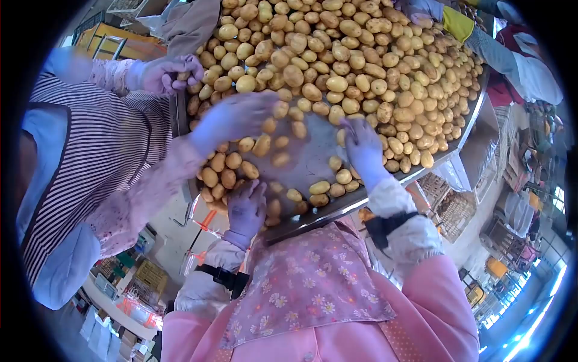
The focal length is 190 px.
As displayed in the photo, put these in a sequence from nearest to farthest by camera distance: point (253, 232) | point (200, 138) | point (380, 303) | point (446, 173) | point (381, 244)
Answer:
1. point (380, 303)
2. point (200, 138)
3. point (381, 244)
4. point (253, 232)
5. point (446, 173)

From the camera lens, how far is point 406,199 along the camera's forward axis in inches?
12.69

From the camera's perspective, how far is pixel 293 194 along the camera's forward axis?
0.497 m

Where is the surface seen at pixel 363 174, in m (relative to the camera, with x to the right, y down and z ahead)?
(0.137, -0.036, 0.363)

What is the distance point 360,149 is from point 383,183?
8.3 cm

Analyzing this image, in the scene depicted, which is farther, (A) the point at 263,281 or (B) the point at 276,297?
(A) the point at 263,281

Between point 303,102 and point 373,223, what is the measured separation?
1.045ft

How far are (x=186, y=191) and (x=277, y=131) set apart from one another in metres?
0.286

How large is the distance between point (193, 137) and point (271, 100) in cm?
15.6

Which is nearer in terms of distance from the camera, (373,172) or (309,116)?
(373,172)

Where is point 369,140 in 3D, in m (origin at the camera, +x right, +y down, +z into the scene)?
(0.144, -0.102, 0.341)

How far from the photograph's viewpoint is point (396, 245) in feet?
1.005

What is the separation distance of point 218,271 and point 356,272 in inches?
11.04

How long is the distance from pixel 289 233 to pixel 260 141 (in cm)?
25.6

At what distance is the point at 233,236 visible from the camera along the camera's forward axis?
0.407 metres

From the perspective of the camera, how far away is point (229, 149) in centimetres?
46.0

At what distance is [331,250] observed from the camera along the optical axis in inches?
13.37

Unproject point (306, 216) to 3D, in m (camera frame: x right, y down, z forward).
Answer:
(0.027, 0.072, 0.543)

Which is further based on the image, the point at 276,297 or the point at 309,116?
the point at 309,116

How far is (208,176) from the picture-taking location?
0.451m

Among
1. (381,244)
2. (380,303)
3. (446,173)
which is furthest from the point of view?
(446,173)

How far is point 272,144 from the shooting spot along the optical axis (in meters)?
0.469

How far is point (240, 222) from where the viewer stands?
413 mm
